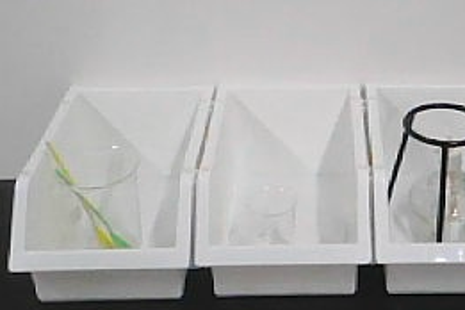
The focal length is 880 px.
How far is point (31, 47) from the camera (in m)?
0.926
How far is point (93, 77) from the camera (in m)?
0.937
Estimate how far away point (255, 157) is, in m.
0.972
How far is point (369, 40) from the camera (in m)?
0.935
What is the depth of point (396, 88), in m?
0.946
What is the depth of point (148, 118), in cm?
94.3
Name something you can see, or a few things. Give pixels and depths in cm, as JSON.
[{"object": "yellow green stirring rod", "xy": [107, 234], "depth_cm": 86.0}, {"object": "large clear glass beaker", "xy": [104, 182], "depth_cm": 95.7}, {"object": "small clear glass beaker", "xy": [275, 205], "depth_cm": 92.0}]
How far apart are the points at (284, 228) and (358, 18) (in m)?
0.232
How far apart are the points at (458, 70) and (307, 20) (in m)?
0.172
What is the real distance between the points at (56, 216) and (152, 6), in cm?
23.2
